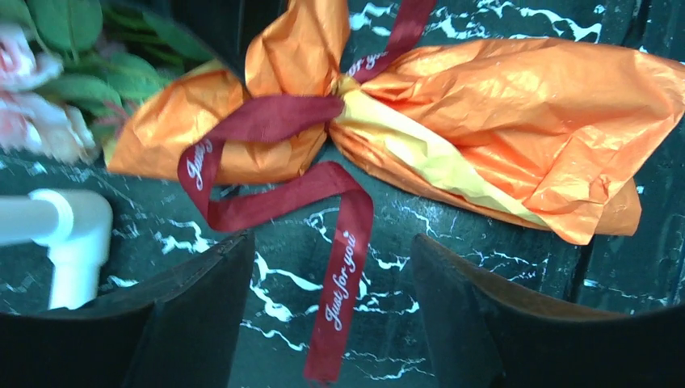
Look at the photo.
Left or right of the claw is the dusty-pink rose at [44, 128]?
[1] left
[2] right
1
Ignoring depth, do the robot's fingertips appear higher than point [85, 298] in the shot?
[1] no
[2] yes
2
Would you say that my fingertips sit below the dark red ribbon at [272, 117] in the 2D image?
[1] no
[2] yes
2
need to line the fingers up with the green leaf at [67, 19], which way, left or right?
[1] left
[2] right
1
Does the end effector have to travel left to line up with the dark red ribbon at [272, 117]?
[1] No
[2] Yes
2
